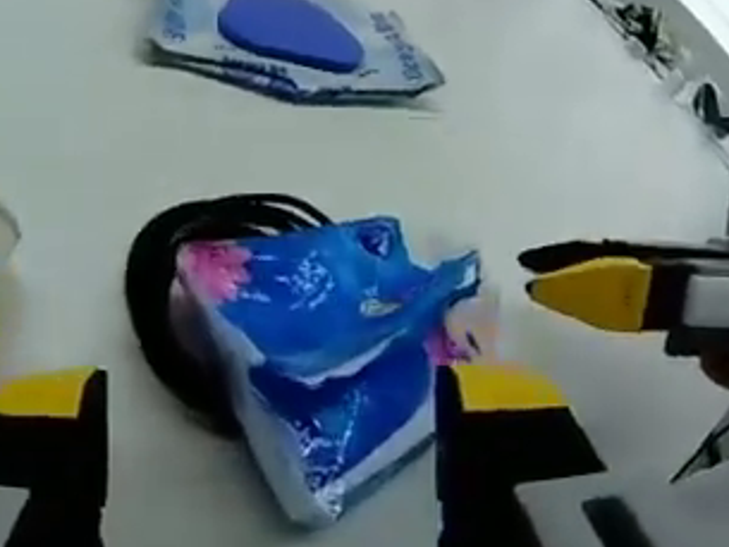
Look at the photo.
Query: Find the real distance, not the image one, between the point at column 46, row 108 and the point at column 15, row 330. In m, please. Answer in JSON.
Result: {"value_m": 0.115}
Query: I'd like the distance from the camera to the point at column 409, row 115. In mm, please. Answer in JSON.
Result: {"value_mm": 349}
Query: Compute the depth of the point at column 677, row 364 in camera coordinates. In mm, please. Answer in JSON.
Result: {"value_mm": 387}
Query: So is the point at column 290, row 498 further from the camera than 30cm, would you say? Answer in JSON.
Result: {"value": false}
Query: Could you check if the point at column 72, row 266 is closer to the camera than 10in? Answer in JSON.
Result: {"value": true}
